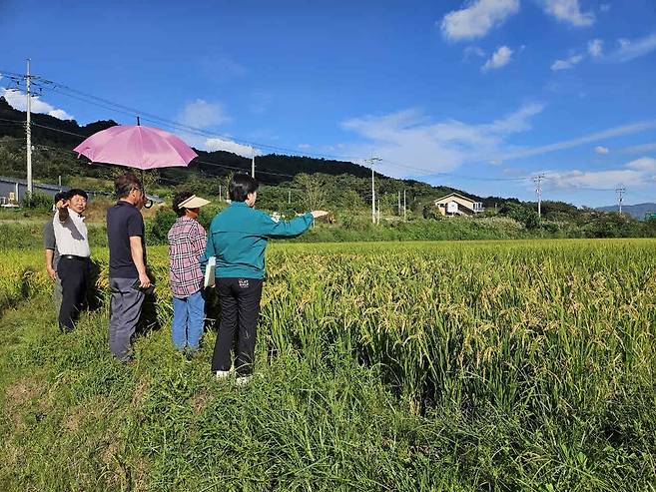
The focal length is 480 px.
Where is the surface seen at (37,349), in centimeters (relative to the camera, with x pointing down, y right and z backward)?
(110, -306, -502)

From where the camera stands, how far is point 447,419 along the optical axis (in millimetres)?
2682

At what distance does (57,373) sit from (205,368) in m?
1.45

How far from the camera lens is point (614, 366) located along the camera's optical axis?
8.91 ft

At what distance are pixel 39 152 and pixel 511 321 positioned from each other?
3001 inches

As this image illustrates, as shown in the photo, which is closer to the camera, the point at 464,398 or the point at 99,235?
the point at 464,398

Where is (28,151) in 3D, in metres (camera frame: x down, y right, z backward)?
(-6.46, -20.42, -32.45)

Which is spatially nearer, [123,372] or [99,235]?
[123,372]

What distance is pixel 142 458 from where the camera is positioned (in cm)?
306

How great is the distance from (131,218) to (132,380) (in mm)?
1526

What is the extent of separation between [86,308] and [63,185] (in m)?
58.3

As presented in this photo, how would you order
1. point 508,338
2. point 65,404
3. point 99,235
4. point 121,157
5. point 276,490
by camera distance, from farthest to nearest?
point 99,235 → point 121,157 → point 65,404 → point 508,338 → point 276,490

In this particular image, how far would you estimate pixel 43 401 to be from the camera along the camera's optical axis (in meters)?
3.98

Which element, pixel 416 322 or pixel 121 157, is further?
pixel 121 157

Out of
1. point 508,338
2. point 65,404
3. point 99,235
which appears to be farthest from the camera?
point 99,235

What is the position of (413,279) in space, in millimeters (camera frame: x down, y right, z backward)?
(359, 907, -5032)

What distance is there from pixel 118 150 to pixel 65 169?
6648cm

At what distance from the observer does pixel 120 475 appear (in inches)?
114

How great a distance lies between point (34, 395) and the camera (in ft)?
13.6

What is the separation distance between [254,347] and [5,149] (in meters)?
77.5

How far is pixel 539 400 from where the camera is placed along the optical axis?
9.15ft

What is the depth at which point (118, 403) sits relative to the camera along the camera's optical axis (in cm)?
375

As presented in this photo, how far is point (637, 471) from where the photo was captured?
2.10 metres
